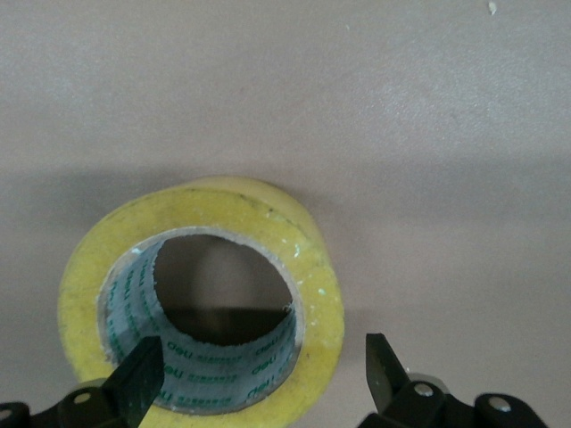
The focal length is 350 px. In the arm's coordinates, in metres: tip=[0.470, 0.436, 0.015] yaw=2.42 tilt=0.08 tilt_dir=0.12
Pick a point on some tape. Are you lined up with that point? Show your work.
Tape: at (262, 382)
Where the gripper would land: (265, 341)
Error right in the image ≈ 0.002 m
Error up in the image ≈ -0.005 m
Image right, in the arm's axes = (cos(yaw), sin(yaw)) = (cos(2.42), sin(2.42)) = (-0.751, 0.661)
Image up, in the arm's axes = (-sin(yaw), cos(yaw)) = (-0.661, -0.751)
Move = error right · image right + error up · image up = 0.002 · (-0.751, 0.661) + (-0.005) · (-0.661, -0.751) = (0.002, 0.005) m
Goal = tip + move = (0.470, 0.436) + (0.002, 0.005) = (0.472, 0.441) m
Length of the move = √(0.002² + 0.005²) = 0.005 m
Lined up (within 0.02 m)? 0.005 < 0.02, so yes
